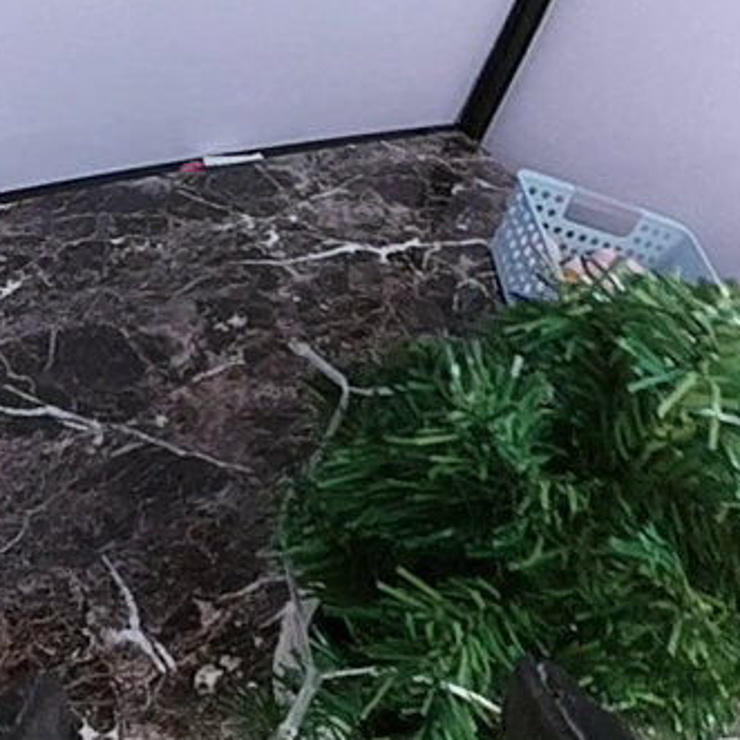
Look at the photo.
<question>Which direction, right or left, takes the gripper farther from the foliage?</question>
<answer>Left.</answer>
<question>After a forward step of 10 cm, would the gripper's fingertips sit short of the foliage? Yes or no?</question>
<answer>No.</answer>
